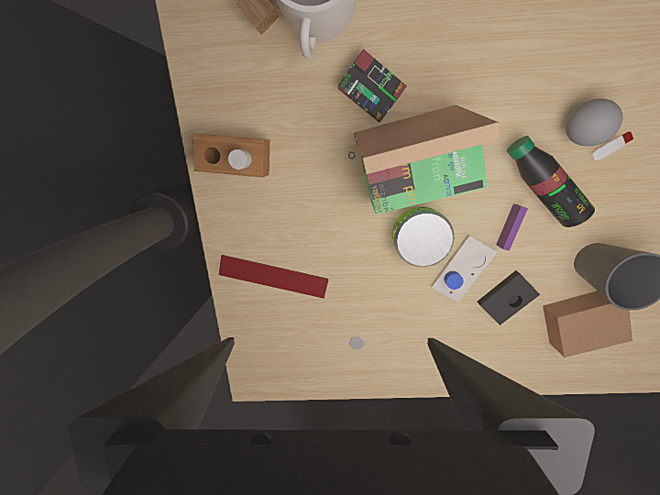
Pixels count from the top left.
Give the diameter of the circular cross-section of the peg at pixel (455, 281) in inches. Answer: 1
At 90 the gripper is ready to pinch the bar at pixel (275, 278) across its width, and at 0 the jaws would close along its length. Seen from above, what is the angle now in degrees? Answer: 13
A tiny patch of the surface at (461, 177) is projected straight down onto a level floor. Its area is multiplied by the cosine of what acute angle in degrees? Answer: 0
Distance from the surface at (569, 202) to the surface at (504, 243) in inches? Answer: 4
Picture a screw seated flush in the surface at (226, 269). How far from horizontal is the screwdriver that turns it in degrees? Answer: 90
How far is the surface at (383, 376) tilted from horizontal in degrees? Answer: 0
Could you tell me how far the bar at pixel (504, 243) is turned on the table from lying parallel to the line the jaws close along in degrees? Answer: 76
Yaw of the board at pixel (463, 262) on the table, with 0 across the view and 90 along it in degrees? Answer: 61
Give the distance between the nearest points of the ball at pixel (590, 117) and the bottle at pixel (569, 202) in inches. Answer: 1
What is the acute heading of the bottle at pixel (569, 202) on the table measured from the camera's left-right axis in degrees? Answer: 44
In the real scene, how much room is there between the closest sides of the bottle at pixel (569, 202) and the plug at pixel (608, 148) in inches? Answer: 2
